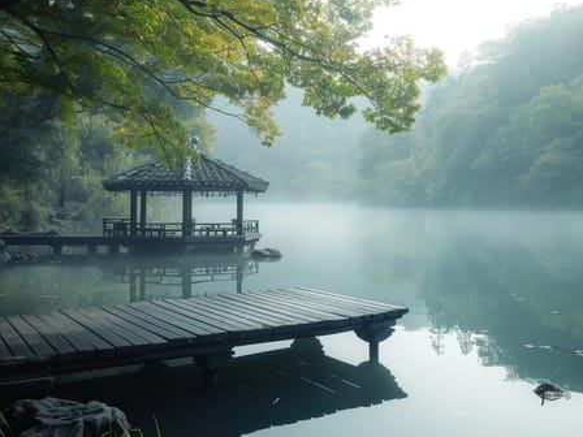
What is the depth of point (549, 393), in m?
6.123
